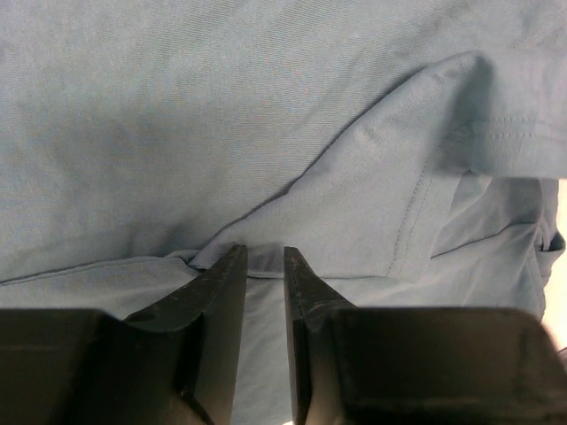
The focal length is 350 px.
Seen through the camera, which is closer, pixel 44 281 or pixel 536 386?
pixel 536 386

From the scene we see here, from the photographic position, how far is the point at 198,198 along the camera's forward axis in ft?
0.473

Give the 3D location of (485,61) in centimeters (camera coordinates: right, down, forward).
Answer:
(9.1, -6.7, 15.0)

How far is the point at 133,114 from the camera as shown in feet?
0.408

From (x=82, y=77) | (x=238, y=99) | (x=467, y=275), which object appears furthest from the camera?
(x=467, y=275)

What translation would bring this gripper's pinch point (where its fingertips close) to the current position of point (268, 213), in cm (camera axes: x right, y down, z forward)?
(0.2, -1.8, 0.4)

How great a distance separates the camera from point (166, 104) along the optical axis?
12.8 cm

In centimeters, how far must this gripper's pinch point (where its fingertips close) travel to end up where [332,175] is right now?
4.7

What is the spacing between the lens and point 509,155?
15.4 centimetres

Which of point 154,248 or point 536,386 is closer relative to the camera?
point 536,386

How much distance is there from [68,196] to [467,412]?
0.133 m

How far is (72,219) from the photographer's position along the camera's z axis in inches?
4.99

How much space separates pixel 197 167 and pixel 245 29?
5.6 centimetres

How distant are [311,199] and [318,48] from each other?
64 mm

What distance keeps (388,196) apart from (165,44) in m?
0.122

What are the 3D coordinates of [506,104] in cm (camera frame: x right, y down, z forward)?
(10.0, -4.9, 15.0)

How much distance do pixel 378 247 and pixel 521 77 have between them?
9.8 cm

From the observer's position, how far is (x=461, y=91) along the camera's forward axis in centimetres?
16.2

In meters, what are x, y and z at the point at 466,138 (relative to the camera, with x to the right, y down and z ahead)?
(0.093, -0.038, 0.170)

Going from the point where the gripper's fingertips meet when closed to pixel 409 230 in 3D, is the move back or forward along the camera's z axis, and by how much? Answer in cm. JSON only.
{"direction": "forward", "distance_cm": 3.4}

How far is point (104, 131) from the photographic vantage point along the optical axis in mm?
122

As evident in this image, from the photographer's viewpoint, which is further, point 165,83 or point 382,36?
point 382,36

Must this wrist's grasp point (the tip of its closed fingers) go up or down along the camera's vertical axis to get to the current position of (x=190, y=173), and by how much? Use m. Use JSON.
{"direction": "up", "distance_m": 0.034}

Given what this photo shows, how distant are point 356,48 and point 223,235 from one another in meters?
0.100

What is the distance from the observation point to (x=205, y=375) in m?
0.078

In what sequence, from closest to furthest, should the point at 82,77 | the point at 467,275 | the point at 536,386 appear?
the point at 536,386
the point at 82,77
the point at 467,275

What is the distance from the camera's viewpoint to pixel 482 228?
0.219 m
